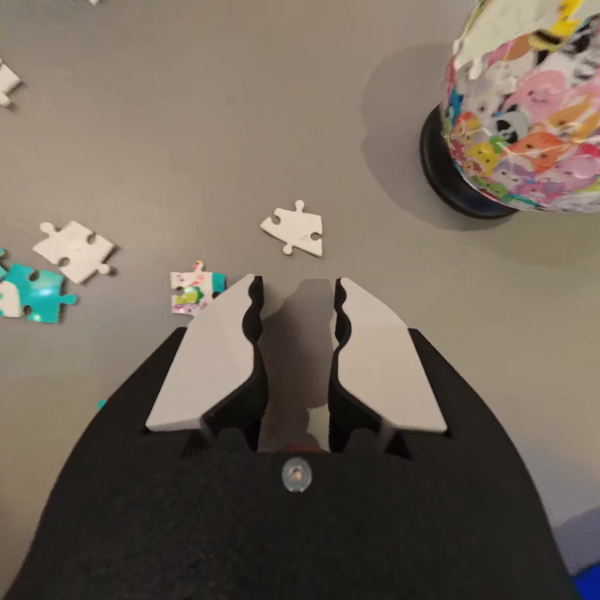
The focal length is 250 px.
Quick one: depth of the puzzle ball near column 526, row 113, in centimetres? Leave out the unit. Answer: 9.5
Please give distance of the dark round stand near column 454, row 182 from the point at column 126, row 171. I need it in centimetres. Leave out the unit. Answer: 20.2
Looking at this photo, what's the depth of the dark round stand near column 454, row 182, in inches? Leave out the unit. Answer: 6.5
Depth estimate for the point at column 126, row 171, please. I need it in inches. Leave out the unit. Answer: 5.7
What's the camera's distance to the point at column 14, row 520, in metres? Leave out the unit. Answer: 0.125
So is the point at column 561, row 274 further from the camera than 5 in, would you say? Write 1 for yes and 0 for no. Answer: 1
